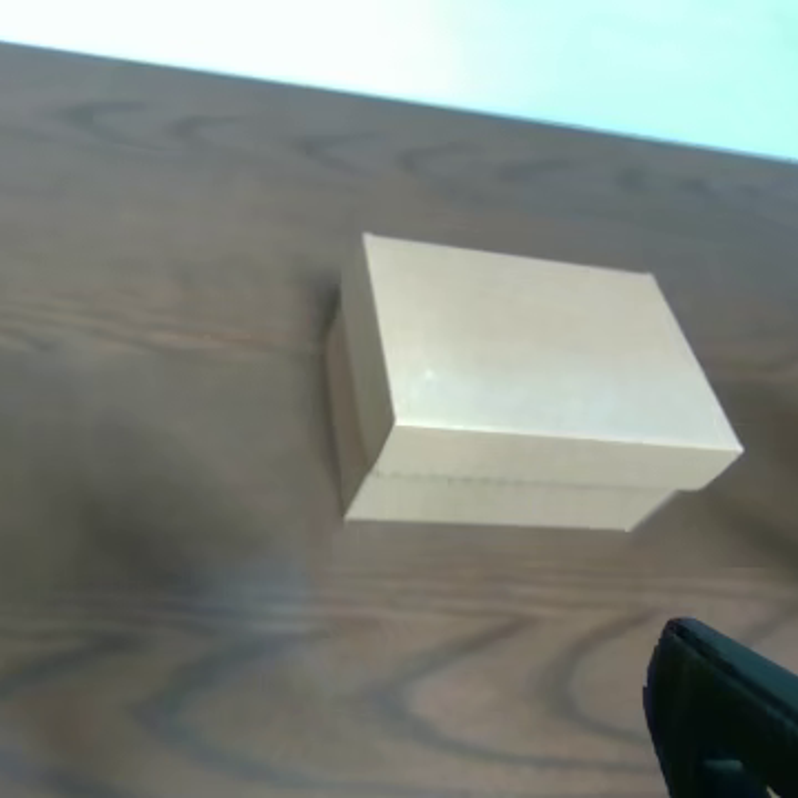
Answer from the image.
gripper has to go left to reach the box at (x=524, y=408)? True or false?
false
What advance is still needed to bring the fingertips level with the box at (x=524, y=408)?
Around 24.8 centimeters forward.
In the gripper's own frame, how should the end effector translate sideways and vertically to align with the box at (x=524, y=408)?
The gripper should go 10.6 centimeters right and 8.9 centimeters down.
